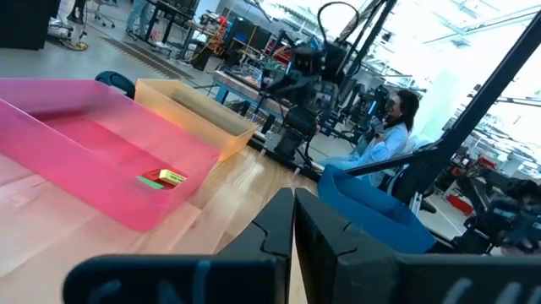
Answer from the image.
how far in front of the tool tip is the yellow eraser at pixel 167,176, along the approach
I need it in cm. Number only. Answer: 29.0
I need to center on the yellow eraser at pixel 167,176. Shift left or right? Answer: left
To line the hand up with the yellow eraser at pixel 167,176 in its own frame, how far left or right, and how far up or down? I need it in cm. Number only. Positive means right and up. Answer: -17.4, -12.2
